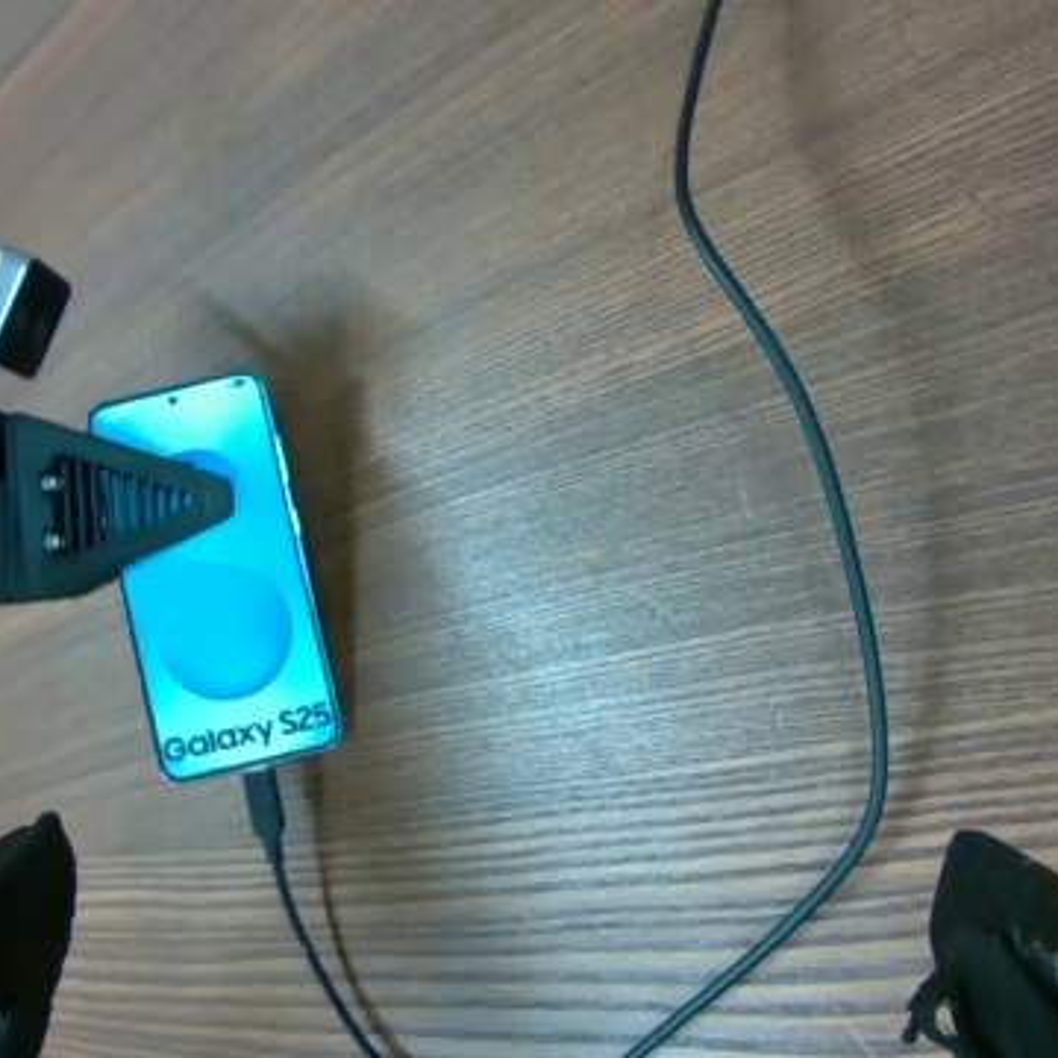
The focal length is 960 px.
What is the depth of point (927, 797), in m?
0.23
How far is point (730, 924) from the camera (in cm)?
25.8
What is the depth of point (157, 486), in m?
0.34
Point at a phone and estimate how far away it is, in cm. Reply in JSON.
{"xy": [221, 598], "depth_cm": 35.0}
